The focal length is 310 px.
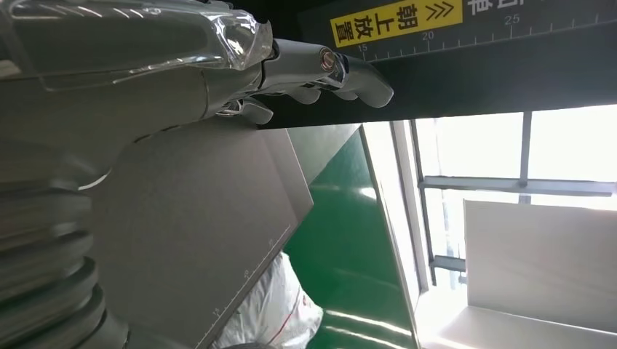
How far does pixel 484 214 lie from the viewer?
8.162 feet

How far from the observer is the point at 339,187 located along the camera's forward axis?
0.607 metres

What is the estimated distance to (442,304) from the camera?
308.7cm

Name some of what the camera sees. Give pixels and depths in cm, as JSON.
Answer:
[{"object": "plate", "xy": [182, 217], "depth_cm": 26.6}]

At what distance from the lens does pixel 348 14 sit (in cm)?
23.1

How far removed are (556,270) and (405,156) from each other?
55.41 inches

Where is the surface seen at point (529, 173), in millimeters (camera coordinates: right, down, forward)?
(1660, -31, 2346)

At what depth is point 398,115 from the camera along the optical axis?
0.257 meters

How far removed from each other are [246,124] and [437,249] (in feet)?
10.936

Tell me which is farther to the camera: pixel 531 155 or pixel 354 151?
pixel 531 155

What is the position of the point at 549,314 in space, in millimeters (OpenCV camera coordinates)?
(1952, 1114, 2519)

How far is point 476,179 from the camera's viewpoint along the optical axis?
2.615m

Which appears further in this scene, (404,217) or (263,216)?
(404,217)

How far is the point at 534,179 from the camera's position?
2.349 metres

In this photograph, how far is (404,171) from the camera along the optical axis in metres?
2.754

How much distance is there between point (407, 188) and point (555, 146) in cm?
111.7

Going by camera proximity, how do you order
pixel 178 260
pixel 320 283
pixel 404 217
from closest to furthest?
pixel 178 260 → pixel 320 283 → pixel 404 217

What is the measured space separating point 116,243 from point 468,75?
272mm
